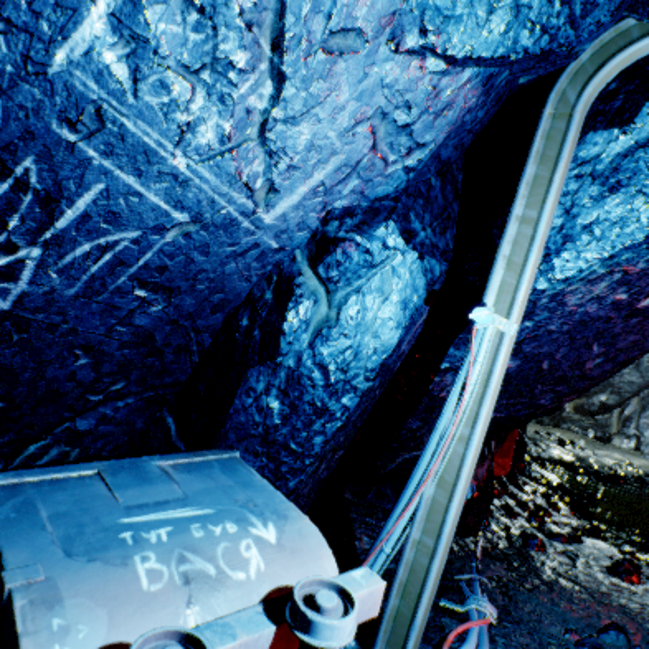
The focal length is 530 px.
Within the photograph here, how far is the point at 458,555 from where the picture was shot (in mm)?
4908

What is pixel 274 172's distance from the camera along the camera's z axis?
2633 mm

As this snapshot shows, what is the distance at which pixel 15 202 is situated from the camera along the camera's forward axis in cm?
223

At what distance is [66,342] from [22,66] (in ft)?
4.67

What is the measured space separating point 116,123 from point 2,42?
0.46 metres

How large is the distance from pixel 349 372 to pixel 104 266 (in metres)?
1.47

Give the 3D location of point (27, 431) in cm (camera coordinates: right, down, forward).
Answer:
(-172, 60, 317)

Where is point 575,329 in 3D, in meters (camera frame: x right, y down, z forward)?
(1.69, 0.02, 3.53)

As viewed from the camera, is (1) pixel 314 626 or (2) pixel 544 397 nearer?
(1) pixel 314 626

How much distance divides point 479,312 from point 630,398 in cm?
1738

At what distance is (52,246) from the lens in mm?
2432

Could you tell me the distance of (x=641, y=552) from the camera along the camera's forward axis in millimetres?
6786

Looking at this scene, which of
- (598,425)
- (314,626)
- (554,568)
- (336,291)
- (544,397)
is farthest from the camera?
(598,425)

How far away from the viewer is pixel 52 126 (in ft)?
6.80

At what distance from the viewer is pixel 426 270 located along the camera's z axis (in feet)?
10.4

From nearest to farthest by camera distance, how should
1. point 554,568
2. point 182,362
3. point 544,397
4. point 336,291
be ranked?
point 336,291
point 182,362
point 544,397
point 554,568

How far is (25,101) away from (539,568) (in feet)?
17.6

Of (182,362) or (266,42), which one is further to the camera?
(182,362)

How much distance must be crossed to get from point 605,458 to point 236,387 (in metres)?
13.6

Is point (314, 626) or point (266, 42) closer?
point (314, 626)

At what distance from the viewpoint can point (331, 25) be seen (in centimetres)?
221

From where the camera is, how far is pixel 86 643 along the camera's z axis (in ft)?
6.05

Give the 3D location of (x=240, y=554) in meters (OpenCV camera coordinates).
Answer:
(-0.36, 0.97, 2.37)
